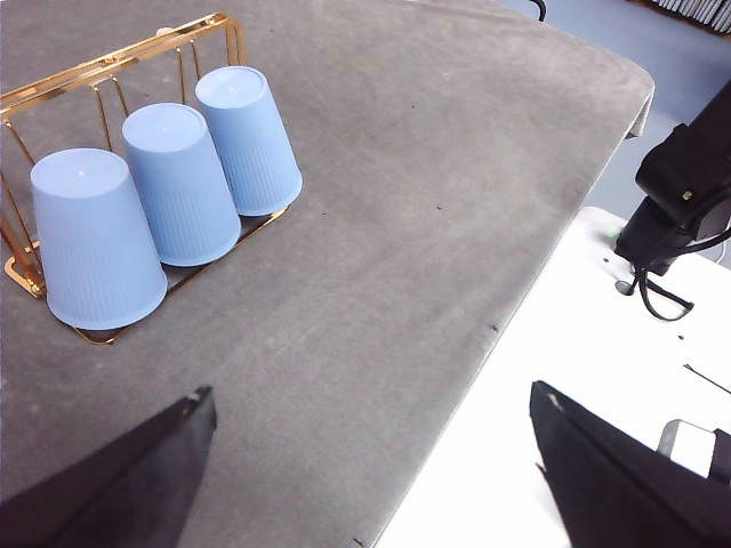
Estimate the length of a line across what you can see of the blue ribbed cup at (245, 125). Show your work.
Physical span ≈ 12.4 cm
Edge pixels: (225, 67), (275, 210)
Apparent span = sqrt((275 - 225)^2 + (210 - 67)^2) = 151 px
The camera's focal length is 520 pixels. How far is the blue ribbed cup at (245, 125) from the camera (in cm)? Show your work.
Distance from the camera = focal length * physical span / apparent span = 520 * 12.4 / 151 = 42.7 cm
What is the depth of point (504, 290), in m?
0.513
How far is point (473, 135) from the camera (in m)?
0.670
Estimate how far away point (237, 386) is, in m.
0.413
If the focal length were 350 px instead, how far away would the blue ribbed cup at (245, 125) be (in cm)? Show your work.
Distance from the camera = focal length * physical span / apparent span = 350 * 12.4 / 151 = 28.7 cm
